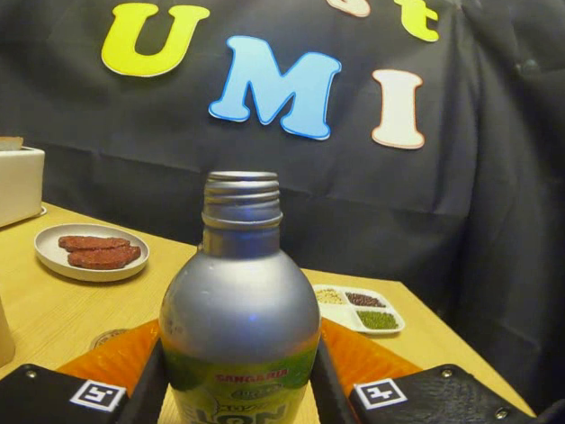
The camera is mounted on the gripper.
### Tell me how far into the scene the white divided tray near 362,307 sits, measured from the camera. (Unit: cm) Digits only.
45

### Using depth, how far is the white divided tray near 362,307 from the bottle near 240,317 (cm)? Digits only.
41

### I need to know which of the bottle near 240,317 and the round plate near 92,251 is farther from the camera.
round plate

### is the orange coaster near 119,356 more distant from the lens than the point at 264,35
Nope.

